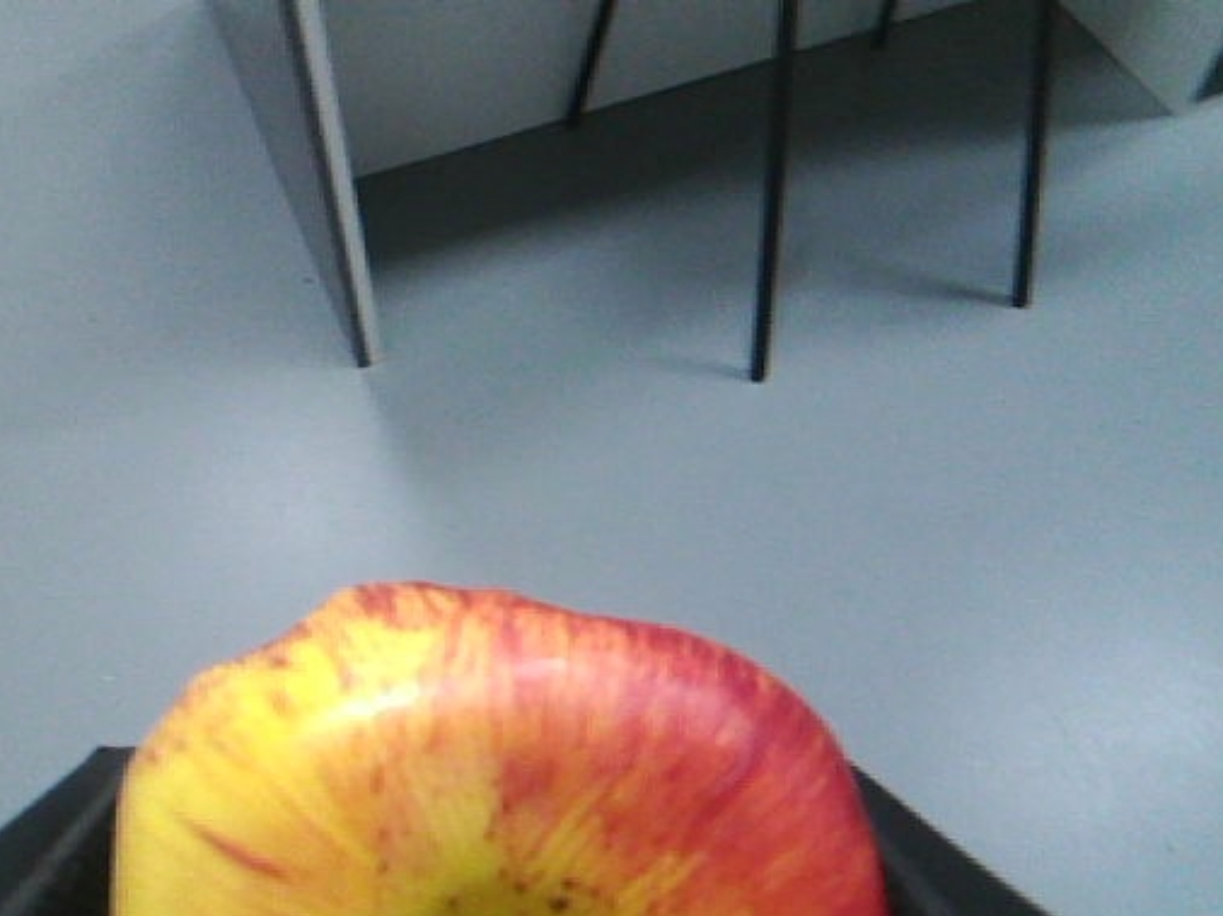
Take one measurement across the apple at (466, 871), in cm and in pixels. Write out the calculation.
Actual span: about 5.7 cm
Edges: (114, 871), (880, 871)
Span in the image = 880 - 114 = 766 px
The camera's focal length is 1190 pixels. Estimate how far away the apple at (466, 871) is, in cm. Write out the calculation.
Distance = focal length * actual span / span in the image = 1190 * 5.7 / 766 = 8.9 cm
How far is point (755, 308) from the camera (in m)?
1.535
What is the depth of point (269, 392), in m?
1.480
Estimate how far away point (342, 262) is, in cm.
136.5
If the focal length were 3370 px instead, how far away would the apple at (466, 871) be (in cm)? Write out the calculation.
Distance = focal length * actual span / span in the image = 3370 * 5.7 / 766 = 25.1 cm
